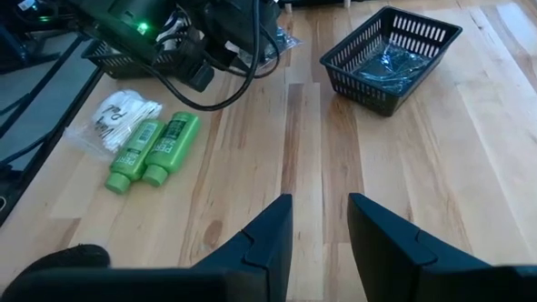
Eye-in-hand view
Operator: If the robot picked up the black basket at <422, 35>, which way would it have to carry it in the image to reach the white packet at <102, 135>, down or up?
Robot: down
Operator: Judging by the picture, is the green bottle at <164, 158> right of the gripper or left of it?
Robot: left
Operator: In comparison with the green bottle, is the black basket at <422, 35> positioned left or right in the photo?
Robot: right
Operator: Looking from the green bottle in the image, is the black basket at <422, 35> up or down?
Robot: up
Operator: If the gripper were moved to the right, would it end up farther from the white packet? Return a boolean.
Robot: true
